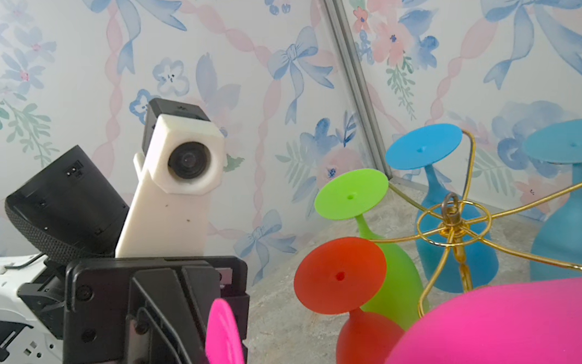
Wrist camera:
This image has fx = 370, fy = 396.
<question>Check: the rack at (452, 219) nearer than 74 cm to camera?</question>
<answer>Yes</answer>
<question>Okay, how far behind the surface at (542, 246) does the surface at (510, 164) sit (cm)?</question>
<answer>Roughly 36.1 cm</answer>
<question>Depth-wise, the surface at (108, 160) or the surface at (374, 172): which comes first?</question>
<answer>The surface at (374, 172)</answer>
<question>What's the spatial distance between the surface at (108, 160) and the rack at (452, 219) (cm)?</question>
<answer>Roughly 62.2 cm</answer>
